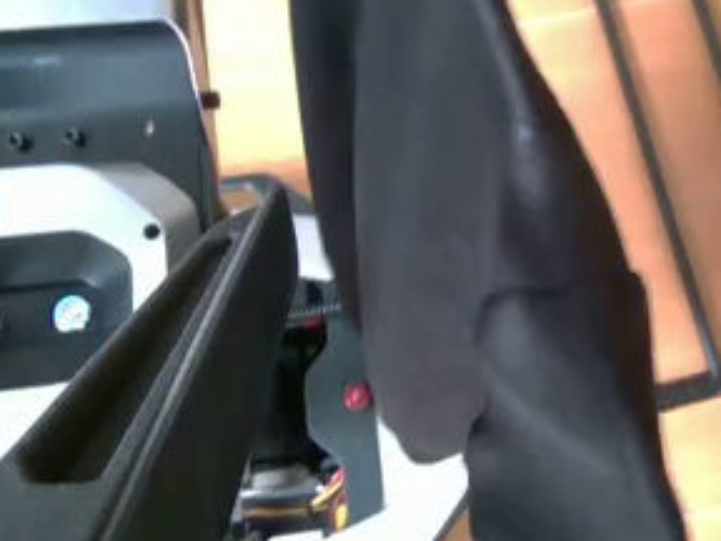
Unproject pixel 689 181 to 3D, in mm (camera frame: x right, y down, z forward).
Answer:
(518, -141, 1204)

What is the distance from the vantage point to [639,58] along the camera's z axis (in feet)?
4.127

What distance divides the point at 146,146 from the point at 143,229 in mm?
50

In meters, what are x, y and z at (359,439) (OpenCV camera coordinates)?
(0.002, 0.205, 1.001)

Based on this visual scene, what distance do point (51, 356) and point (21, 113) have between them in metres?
0.124

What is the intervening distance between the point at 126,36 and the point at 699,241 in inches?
39.26

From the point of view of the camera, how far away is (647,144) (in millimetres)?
1219

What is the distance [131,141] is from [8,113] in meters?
0.060

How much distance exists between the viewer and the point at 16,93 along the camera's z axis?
1.407 ft

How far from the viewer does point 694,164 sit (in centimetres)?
120.8

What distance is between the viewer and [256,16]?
4.183ft

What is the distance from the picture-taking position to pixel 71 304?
402 mm

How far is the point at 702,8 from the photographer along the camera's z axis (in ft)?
4.107

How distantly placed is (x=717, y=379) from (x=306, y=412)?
60.3 centimetres

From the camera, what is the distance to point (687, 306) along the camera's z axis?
1163 mm

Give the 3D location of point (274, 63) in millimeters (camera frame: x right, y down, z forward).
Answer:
(-123, -310, 1256)

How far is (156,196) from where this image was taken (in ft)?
1.333

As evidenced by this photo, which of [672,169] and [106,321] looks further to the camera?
[672,169]

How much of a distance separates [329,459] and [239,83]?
58.1 cm
